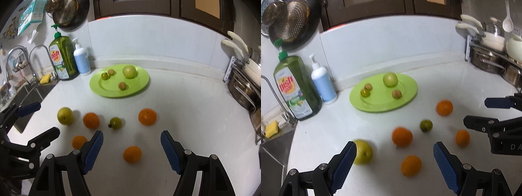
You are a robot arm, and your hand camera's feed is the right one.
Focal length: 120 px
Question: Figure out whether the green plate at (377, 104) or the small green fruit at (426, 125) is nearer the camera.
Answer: I'd say the small green fruit.

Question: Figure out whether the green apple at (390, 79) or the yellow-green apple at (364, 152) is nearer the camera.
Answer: I'd say the yellow-green apple.

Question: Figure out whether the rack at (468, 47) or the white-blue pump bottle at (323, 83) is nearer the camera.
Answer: I'd say the white-blue pump bottle.

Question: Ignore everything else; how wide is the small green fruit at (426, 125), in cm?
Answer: Approximately 2.8cm.

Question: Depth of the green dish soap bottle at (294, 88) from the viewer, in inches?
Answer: Its depth is about 9.9in.

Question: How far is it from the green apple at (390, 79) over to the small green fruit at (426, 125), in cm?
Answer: Around 20.4cm.

